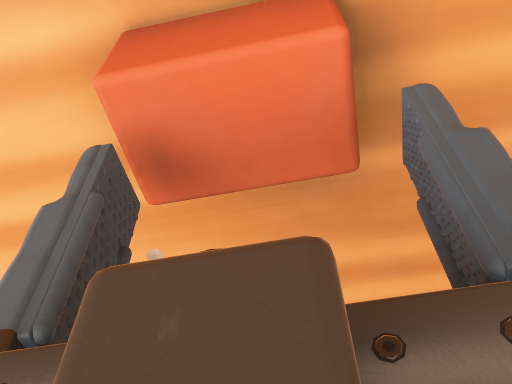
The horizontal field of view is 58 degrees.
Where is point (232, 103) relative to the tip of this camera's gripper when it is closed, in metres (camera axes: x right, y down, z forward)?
(-0.010, -0.017, 0.007)

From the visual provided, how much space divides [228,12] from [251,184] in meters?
0.069

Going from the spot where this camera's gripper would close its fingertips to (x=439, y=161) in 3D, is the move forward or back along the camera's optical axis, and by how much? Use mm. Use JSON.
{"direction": "back", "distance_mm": 45}

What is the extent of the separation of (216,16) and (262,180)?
0.222 ft

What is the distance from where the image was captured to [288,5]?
0.176 meters

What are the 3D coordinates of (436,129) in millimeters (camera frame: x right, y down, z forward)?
(48, -16, 122)

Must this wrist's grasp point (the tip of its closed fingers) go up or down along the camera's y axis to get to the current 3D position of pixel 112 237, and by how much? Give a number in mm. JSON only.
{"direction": "down", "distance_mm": 28}

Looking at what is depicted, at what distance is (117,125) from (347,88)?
3.29 inches

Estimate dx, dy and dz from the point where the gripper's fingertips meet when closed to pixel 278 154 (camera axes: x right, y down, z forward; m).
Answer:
(0.007, 0.000, 0.020)

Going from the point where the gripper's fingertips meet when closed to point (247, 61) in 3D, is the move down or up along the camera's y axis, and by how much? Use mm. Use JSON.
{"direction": "up", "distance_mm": 30}

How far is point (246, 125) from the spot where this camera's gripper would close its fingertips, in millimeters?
17

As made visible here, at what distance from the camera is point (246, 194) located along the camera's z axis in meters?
0.254

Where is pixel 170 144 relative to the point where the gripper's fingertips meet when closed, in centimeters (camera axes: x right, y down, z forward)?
(-3.4, -0.4, 1.7)

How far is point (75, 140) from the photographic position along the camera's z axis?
231mm

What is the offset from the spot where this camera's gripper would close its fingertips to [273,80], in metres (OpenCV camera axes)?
(0.005, -0.024, 0.001)

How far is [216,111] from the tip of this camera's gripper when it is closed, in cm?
2.3

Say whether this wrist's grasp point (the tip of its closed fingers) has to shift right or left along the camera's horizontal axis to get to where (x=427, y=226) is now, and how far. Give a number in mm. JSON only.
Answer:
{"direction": "right", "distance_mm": 46}

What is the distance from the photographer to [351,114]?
168 mm

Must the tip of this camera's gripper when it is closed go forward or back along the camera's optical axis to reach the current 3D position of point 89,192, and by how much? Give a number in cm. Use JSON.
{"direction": "back", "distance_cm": 2.4}

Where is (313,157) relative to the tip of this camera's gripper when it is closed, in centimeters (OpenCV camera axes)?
(2.1, 0.1, 2.1)
